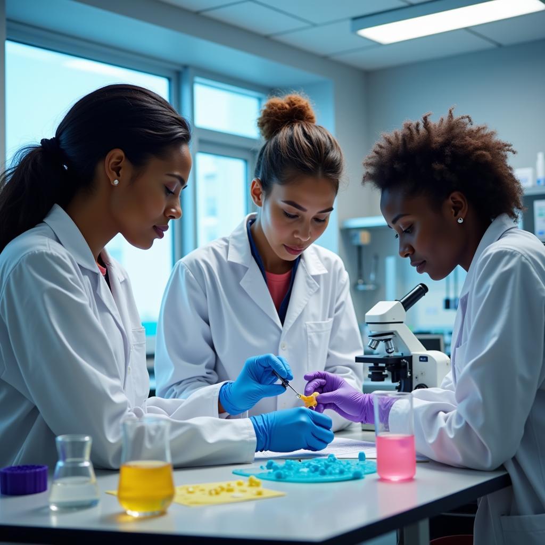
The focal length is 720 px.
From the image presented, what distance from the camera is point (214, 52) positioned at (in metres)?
4.38

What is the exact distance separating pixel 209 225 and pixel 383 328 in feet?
9.69

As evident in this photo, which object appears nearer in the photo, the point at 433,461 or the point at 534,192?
the point at 433,461

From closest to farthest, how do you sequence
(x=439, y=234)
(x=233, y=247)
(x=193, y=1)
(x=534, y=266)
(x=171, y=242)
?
1. (x=534, y=266)
2. (x=439, y=234)
3. (x=233, y=247)
4. (x=193, y=1)
5. (x=171, y=242)

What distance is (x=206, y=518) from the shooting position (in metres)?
1.09

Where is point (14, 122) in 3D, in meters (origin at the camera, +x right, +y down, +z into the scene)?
(-1.33, -0.77, 3.73)

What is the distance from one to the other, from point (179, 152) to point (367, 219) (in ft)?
11.1

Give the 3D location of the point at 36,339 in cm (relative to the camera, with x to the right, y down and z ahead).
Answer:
(-44, 13, 136)

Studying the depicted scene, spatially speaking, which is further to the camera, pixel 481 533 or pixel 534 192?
pixel 534 192

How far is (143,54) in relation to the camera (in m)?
4.37

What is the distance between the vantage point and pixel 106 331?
163 cm

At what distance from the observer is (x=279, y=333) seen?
89.6 inches

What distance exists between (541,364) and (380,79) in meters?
4.33

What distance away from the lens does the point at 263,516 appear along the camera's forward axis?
43.2 inches

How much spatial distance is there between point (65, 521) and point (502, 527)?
2.80 feet

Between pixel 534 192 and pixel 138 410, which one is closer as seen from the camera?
pixel 138 410

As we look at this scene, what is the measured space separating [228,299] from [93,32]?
2.32 meters

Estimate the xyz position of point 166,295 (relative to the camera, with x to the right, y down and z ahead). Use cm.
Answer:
(-33, 7, 225)

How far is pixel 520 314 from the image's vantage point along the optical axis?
1382 millimetres

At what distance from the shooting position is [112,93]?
5.46 feet

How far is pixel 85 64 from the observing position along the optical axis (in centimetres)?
414

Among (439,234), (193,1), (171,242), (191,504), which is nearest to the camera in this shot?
(191,504)

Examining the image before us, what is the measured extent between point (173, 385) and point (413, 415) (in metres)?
0.86
